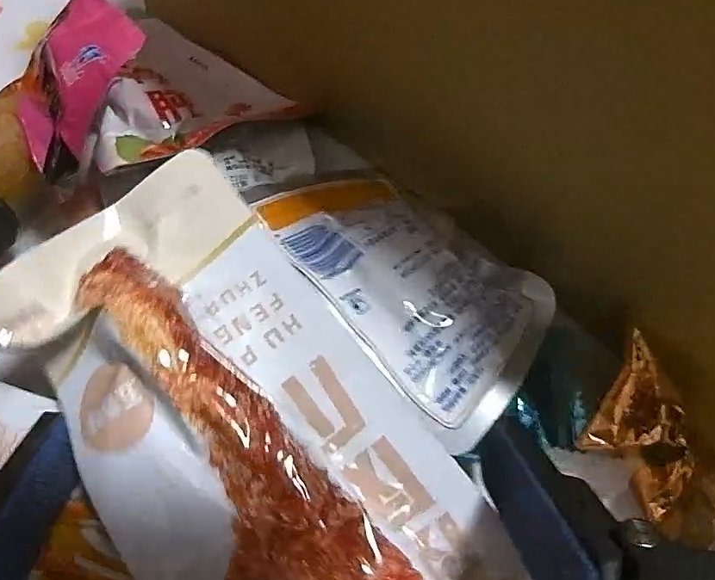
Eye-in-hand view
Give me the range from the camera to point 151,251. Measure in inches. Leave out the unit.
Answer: 3.6
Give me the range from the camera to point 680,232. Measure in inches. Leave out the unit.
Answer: 3.3
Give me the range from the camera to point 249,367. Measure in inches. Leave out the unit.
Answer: 3.5
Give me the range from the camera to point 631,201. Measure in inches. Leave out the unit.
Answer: 3.4
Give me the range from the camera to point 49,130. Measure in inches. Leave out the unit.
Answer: 4.1
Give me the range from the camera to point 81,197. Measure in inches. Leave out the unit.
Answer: 4.7
